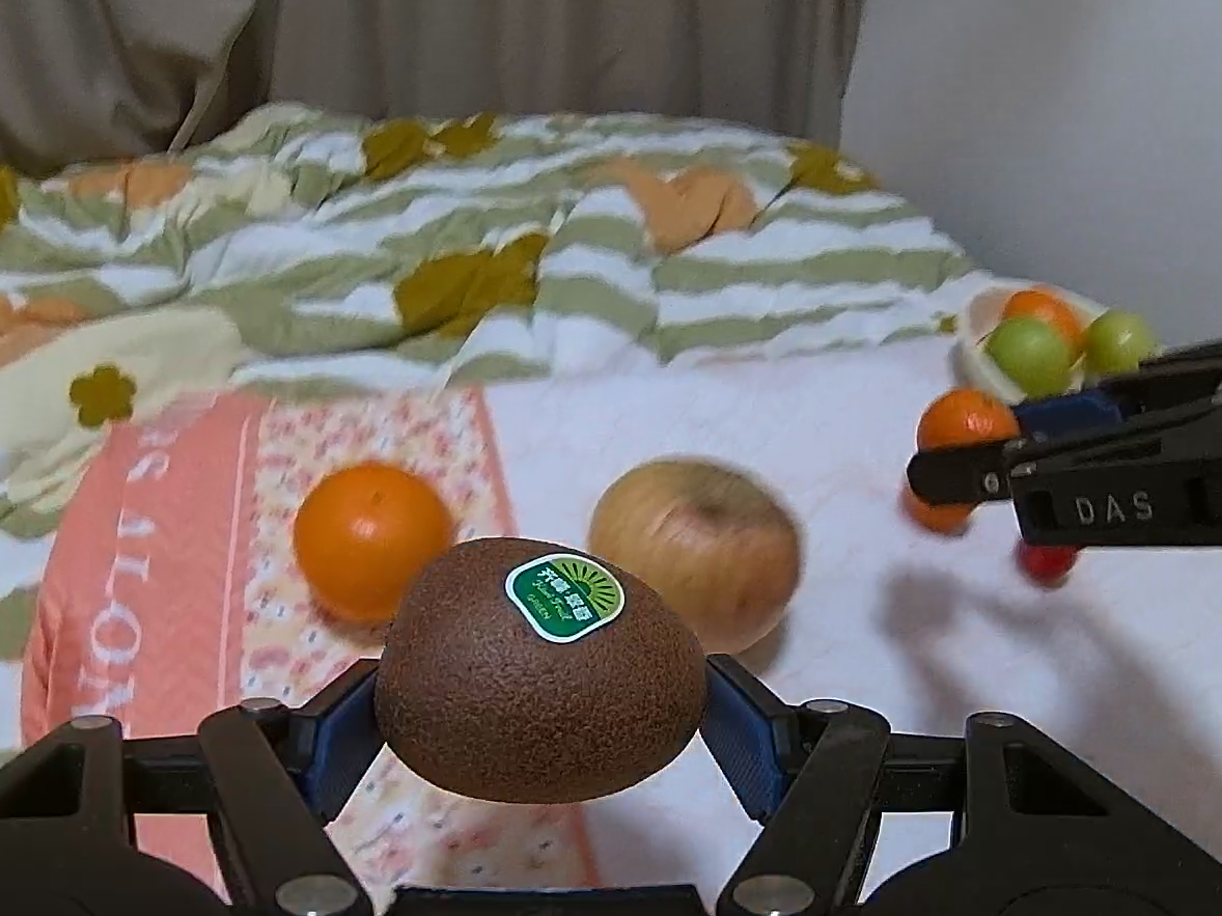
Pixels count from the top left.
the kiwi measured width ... 6 cm
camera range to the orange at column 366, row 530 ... 25 cm
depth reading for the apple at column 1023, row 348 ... 35 cm
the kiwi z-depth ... 12 cm
